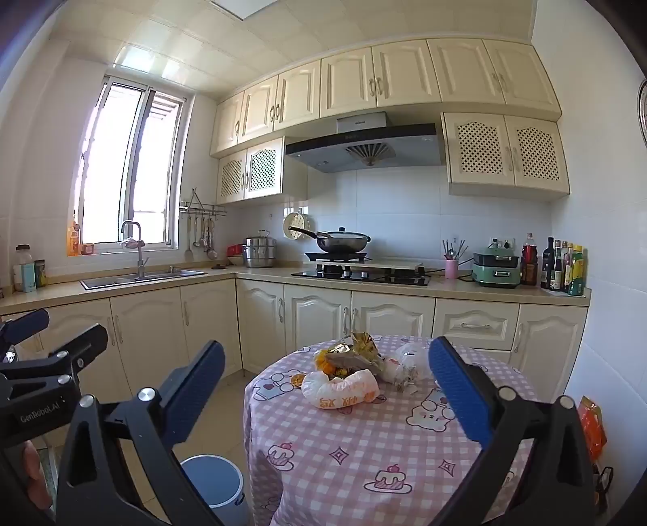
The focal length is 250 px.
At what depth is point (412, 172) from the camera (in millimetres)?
1545

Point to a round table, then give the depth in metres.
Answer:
(348, 441), 0.291 metres

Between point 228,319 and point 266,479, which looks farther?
point 228,319

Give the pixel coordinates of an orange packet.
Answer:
(593, 429)

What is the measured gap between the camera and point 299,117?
4.671 ft

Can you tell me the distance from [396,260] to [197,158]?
71.16 inches

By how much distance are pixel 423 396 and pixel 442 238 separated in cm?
131.0

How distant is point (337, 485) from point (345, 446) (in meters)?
0.07

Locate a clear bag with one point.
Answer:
(413, 358)

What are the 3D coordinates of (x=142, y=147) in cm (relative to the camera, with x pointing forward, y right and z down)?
(141.4, -147.4, -99.1)

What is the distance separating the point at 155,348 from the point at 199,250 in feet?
3.42

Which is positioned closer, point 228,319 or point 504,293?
point 504,293

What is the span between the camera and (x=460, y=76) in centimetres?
92.7

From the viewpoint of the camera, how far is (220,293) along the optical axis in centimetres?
146.7

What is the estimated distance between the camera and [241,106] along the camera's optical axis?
5.492ft

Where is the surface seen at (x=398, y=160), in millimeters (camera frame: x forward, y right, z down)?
(1464, 469, -714)

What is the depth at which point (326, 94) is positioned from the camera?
1.32 m

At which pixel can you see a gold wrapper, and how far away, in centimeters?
[360, 344], 48.3 centimeters

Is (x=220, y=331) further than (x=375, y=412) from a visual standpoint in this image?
Yes

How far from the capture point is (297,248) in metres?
2.02

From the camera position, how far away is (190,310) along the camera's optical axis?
1.26 meters
